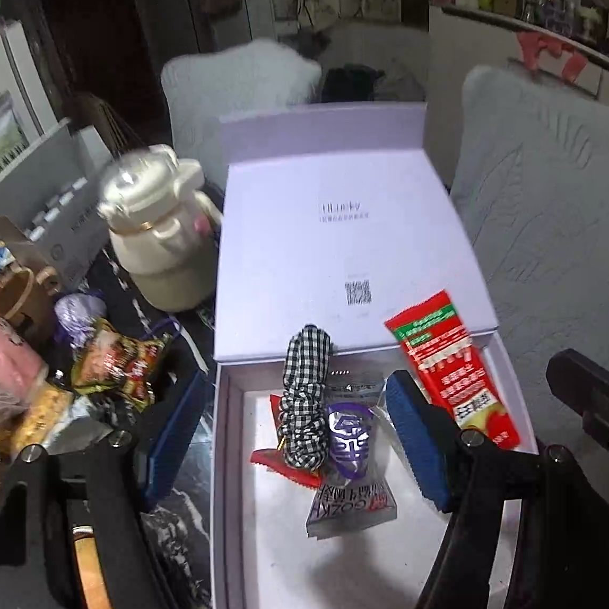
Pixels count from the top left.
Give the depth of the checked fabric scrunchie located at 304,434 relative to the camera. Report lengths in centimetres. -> 19 centimetres
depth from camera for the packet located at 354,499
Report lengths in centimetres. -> 18 centimetres
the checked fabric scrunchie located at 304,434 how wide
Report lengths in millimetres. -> 27 millimetres
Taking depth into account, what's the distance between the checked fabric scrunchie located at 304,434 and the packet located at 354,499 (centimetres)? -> 6 centimetres
